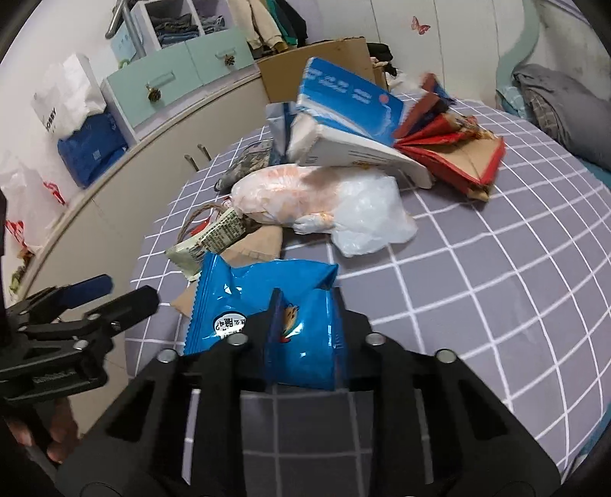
### Which sits further from the lens, the surface at (158, 302) or the surface at (434, 138)?
the surface at (434, 138)

### Which of the surface at (200, 319) or the surface at (244, 330) is the shorter distance from the camera?
the surface at (244, 330)

### Say the depth of the surface at (424, 310).
4.4 inches

### Estimate how far from the lens the surface at (294, 280) is.
5.1 inches

